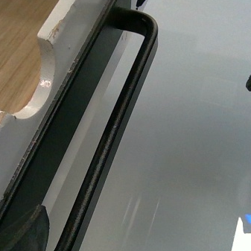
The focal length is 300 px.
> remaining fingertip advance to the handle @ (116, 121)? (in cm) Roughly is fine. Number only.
6
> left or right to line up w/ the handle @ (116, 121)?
left
